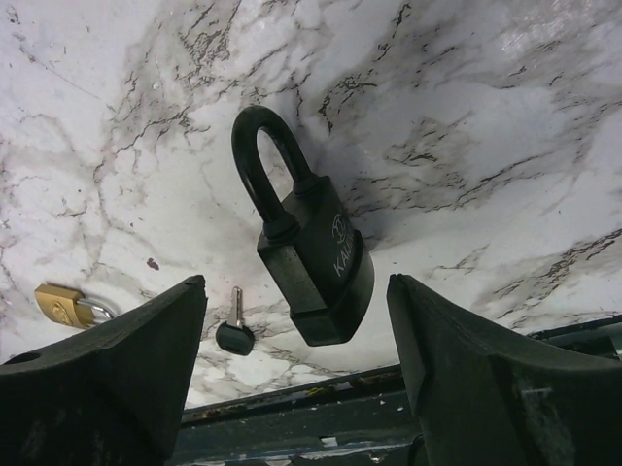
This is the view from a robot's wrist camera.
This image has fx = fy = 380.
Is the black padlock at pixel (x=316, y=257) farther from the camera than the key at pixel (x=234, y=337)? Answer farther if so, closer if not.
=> closer
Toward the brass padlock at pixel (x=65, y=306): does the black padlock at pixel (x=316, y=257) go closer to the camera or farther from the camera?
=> farther
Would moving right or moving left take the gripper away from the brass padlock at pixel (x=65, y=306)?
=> right
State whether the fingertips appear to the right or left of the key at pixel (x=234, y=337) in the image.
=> right
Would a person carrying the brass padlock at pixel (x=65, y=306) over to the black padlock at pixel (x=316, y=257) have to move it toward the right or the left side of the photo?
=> right
